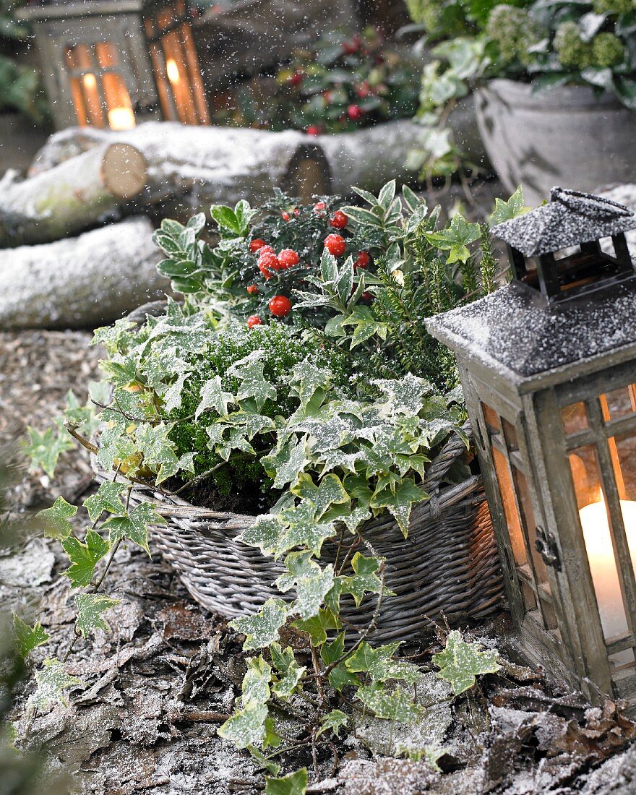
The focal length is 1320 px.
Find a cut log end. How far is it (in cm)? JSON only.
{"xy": [123, 171], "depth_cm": 193.4}
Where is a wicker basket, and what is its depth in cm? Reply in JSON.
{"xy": [412, 564], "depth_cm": 106.2}
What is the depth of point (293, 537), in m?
0.988
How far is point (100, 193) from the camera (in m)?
2.025
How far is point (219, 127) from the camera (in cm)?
199.3
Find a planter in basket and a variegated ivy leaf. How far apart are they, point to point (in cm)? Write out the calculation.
Planter in basket: at (296, 445), depth: about 104.5 cm
Variegated ivy leaf: at (382, 664), depth: about 100.3 cm
Difference across the image: about 17.7 cm
Depth difference = 104.5 - 100.3 = 4.2 cm
Straight-line distance = sqrt(difference across the image^2 + depth difference^2) = sqrt(17.7^2 + 4.2^2) = 18.2 cm
